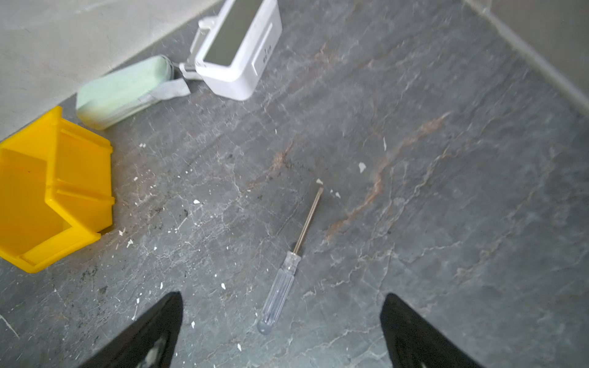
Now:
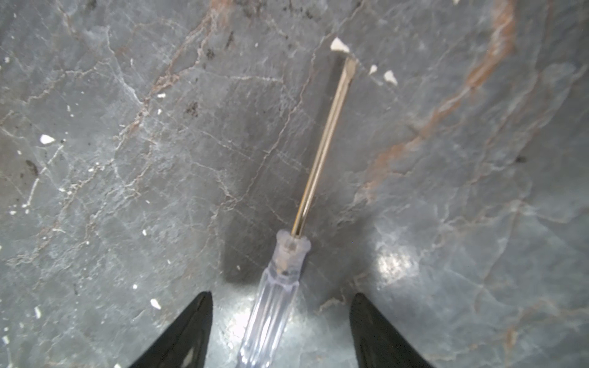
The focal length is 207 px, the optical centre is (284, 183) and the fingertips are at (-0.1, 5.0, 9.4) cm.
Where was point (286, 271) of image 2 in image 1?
[288, 268]
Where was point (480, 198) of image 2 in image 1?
[374, 247]
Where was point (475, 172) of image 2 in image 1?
[371, 236]
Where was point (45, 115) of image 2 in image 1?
[199, 192]
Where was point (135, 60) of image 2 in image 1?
[241, 176]
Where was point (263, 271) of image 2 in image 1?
[278, 270]
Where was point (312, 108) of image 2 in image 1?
[307, 202]
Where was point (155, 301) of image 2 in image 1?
[223, 285]
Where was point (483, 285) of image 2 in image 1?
[379, 290]
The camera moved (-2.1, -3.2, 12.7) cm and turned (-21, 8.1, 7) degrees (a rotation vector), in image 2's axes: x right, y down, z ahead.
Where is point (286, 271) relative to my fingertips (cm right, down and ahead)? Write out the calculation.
Match in image 1: (288, 268)
Lens distortion: small
With the camera's turn undone = (288, 268) rotated by (21, -8.1, -7) degrees = (264, 189)
Disparity in y = 189 - 271 = -82 px
Pixels from centre = 189 - 183 = 6 px
Depth = (focal length * move down - pixels from centre * move ahead) / disparity = (207 * (-3.2) - 6 * 12.7) / (-82) = (-662.4 - 76.2) / (-82) = -738.6 / (-82) = 9.0 cm
Right of the camera: about 0.1 cm
Down from the camera: about 3.6 cm
From the fingertips = (right, down, depth) - fingertips = (0.1, 3.6, 9.0) - (-0.1, 5.0, 9.4) = (0.2, -1.4, -0.4) cm
Between the fingers? maybe
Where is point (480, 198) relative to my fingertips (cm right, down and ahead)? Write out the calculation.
Match in image 1: (374, 247)
Lens distortion: small
With the camera's turn undone = (374, 247) rotated by (21, -8.1, -7) degrees = (340, 159)
Disparity in x = 340 - 480 = -140 px
Pixels from centre = 340 - 284 = 56 px
Depth = (focal length * move right - pixels from centre * move ahead) / disparity = (207 * (-2.1) - 56 * 12.7) / (-140) = (-434.7 - 711.2) / (-140) = -1145.9 / (-140) = 8.2 cm
Right of the camera = (x - centre x) * depth / focal length = (480 - 284) * 8.2 / 207 = 7.8 cm
Down from the camera = (y - centre y) * depth / focal length = (198 - 183) * 8.2 / 207 = 0.6 cm
From the fingertips = (right, down, depth) - fingertips = (7.8, 0.6, 8.2) - (-0.1, 5.0, 9.4) = (7.9, -4.4, -1.2) cm
Between the fingers? no
